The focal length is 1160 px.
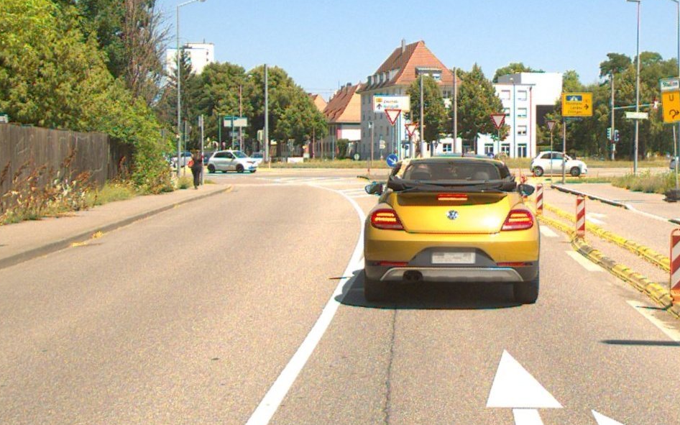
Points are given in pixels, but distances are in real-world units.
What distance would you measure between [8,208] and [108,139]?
38.5 ft

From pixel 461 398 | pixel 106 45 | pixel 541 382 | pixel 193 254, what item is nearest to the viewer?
pixel 461 398

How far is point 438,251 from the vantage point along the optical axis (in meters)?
10.9

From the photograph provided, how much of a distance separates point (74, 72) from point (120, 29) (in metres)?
5.74

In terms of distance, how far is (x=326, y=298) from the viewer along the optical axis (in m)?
12.4

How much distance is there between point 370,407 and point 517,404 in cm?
90

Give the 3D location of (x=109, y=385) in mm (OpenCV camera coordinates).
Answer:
(-1549, 1111, 8109)

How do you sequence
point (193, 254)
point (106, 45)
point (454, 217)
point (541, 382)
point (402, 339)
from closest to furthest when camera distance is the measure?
point (541, 382)
point (402, 339)
point (454, 217)
point (193, 254)
point (106, 45)

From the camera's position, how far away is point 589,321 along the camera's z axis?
34.2 feet

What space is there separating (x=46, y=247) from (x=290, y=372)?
12231mm

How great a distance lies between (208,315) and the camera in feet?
37.2

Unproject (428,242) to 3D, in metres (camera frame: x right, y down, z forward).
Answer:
(0.83, 0.27, 10.84)

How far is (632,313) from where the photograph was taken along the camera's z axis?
1093cm

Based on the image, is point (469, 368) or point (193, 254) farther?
point (193, 254)

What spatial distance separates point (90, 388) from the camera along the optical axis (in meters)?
7.97

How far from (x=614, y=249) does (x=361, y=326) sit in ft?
27.9

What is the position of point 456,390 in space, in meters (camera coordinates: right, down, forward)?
(0.75, 1.09, 7.49)

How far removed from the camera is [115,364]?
8918mm

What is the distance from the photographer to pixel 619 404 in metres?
7.08

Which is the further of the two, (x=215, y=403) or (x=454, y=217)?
(x=454, y=217)

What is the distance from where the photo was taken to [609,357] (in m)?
8.76

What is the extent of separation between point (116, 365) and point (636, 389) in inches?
150

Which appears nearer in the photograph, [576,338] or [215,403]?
[215,403]
